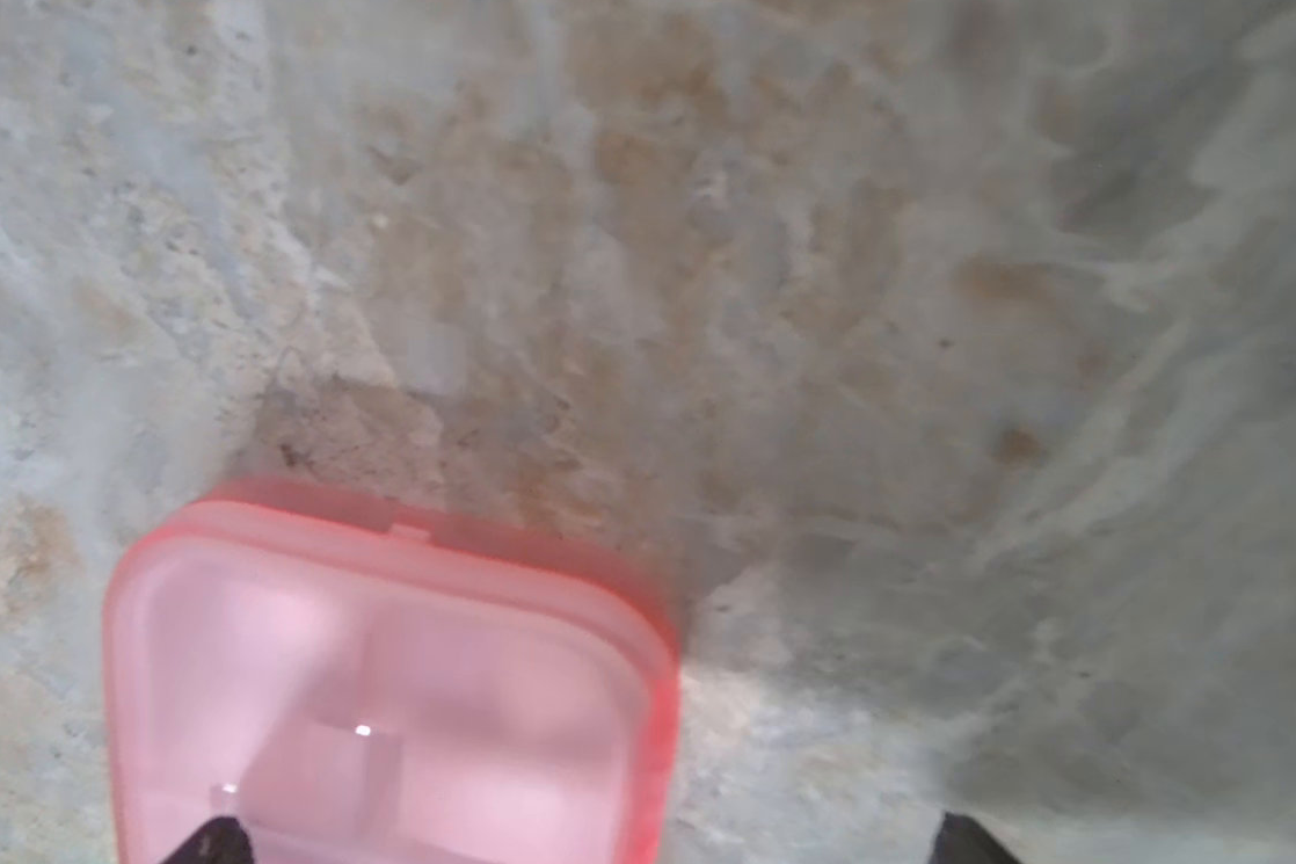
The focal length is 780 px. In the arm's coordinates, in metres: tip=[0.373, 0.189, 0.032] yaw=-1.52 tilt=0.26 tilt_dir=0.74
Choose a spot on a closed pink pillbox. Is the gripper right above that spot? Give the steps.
Closed pink pillbox: pixel (391, 731)
Going straight down, the gripper lands at: (585, 827)
Gap right in the image ≈ -0.026 m
Gap up in the image ≈ 0.009 m
Image right, in the arm's axes = (cos(yaw), sin(yaw)) = (cos(-1.52), sin(-1.52)) = (0.051, -0.999)
Image up, in the arm's axes = (-sin(yaw), cos(yaw)) = (0.999, 0.051)
Move = gap right × image right + gap up × image up = -0.026 × (0.051, -0.999) + 0.009 × (0.999, 0.051) = (0.008, 0.026) m
Goal = tip + move = (0.373, 0.189) + (0.008, 0.026) = (0.381, 0.215) m
Length of the move = √(0.008² + 0.026²) = 0.027 m
Lined up (within 0.02 m)? 0.027 ≥ 0.02, so no
